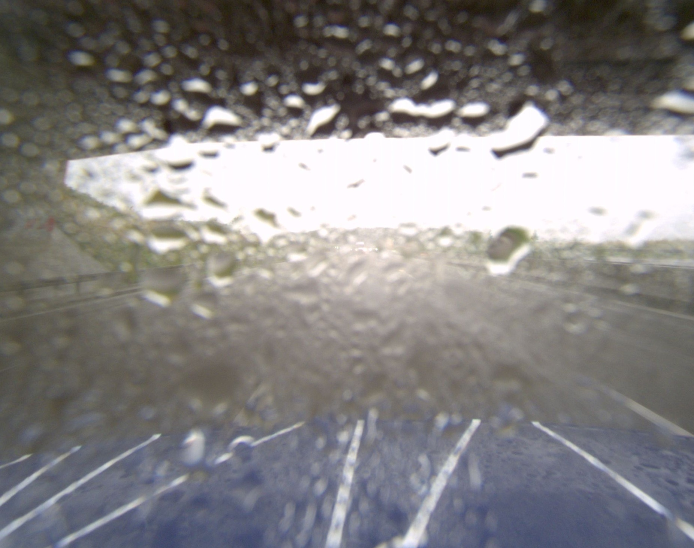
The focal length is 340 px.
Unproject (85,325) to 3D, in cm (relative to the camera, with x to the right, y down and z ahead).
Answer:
(-621, 119, 857)

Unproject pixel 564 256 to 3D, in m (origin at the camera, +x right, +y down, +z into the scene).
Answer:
(8.89, -0.74, 13.44)

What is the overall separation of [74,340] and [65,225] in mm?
17784

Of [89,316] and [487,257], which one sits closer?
[89,316]

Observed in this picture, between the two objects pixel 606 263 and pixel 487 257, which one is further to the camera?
pixel 487 257

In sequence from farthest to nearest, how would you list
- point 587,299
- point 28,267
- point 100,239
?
point 100,239, point 28,267, point 587,299

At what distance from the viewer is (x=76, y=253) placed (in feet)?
62.1

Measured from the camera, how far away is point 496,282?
13.8 meters

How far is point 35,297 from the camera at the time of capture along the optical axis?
1424 cm

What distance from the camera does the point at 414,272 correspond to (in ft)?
63.8

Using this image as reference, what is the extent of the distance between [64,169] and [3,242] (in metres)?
4.34

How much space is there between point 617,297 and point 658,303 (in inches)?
47.6

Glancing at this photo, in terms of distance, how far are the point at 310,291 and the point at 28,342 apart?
7.77 metres

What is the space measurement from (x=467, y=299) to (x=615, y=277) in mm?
4362

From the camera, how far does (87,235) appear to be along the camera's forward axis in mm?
20803

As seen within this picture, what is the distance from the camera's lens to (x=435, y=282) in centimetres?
1423

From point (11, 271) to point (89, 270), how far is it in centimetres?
360

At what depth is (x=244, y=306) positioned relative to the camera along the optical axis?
1031cm

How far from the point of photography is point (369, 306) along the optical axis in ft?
30.8

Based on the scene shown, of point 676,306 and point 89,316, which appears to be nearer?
point 676,306

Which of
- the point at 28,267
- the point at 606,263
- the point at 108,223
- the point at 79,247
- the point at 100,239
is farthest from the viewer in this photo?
the point at 108,223

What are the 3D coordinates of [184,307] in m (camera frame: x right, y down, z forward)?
(-4.76, 0.96, 10.44)

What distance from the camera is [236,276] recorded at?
70.1 feet
